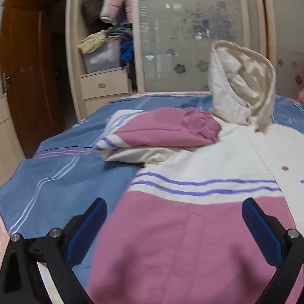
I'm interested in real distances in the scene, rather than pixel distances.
Question: Point (161,254) is how far from point (209,42)? Use a full sentence.
Answer: A string stretched from point (209,42) to point (161,254) would measure 120.4 centimetres.

Question: What's the z-distance of point (98,136) from the camera? Use a full sentence.
Answer: The distance between the lens and point (98,136) is 47.7 centimetres.

Question: depth from camera for point (69,145)
Use a full sentence.
Answer: From the viewpoint of this photo, point (69,145) is 44.8 centimetres away.

Question: Estimate depth: point (203,223). Use a full sentence.
Answer: The range from the camera to point (203,223) is 17.7 centimetres.

